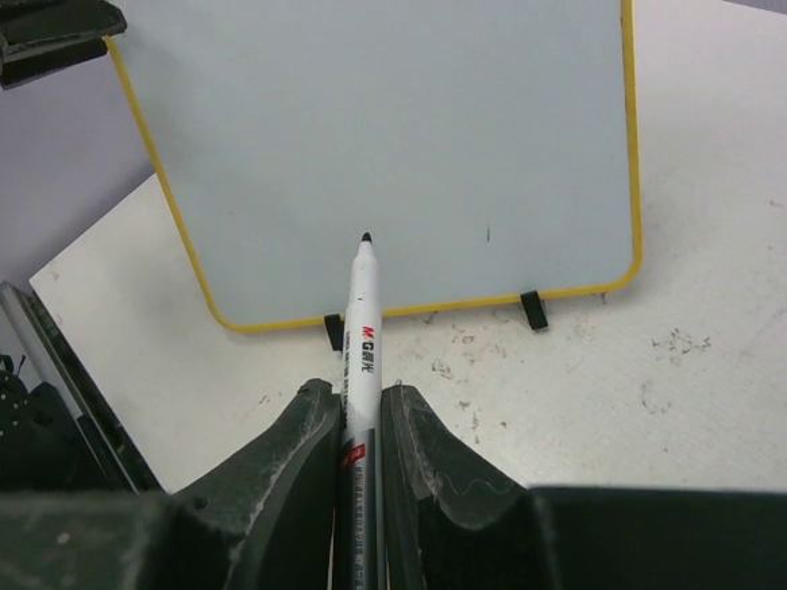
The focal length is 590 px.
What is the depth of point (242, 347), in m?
0.533
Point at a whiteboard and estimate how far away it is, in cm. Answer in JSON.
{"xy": [417, 122], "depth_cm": 40.1}
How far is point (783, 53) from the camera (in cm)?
52.4
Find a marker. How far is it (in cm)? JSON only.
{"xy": [358, 574], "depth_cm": 10.5}
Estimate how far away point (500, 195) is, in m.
0.413
